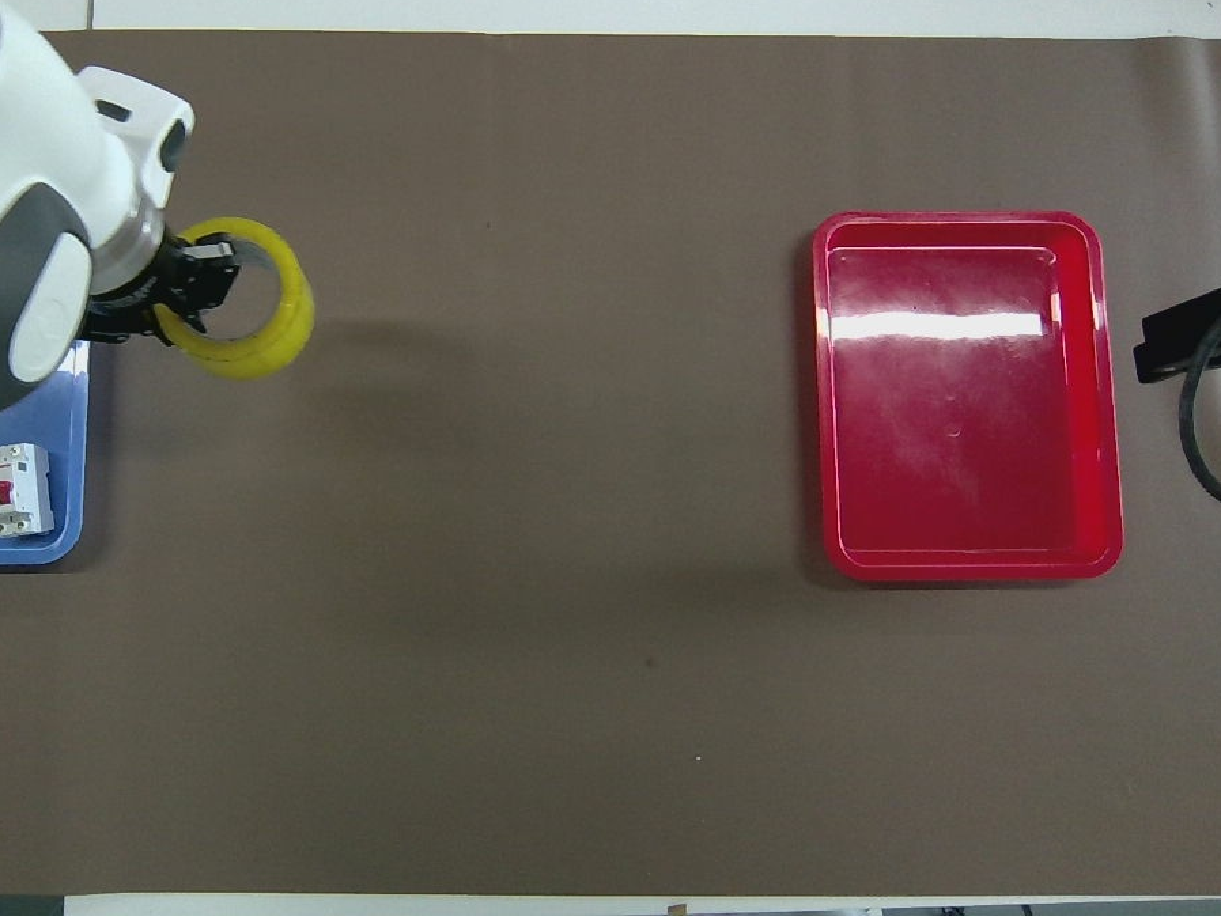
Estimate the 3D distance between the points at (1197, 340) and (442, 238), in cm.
59.3
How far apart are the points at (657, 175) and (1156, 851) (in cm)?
74.5
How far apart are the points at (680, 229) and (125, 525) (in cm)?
58.2
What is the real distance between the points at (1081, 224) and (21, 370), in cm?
89.1
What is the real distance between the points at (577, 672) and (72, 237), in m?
0.595
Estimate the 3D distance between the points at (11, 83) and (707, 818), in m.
0.762
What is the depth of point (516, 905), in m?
0.815
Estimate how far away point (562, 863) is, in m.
0.815
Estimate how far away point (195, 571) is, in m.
0.844
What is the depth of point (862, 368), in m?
0.857
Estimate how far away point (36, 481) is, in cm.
80.4
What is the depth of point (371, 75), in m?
0.890
